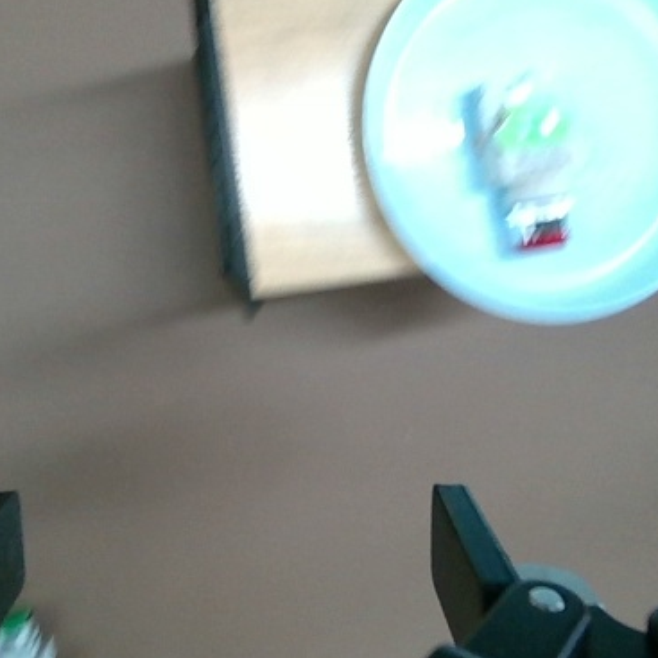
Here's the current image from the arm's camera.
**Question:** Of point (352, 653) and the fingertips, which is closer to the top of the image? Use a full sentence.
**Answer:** The fingertips are closer to the top edge than point (352, 653).

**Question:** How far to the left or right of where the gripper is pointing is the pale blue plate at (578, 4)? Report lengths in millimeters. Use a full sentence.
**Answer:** Measured left/right from the fingertips, the pale blue plate at (578, 4) sits 160 mm to the right.

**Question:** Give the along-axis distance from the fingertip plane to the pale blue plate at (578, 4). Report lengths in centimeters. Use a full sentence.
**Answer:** To be level with the pale blue plate at (578, 4), the gripper must still advance 19.2 cm.

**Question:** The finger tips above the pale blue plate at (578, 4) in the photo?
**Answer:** No.

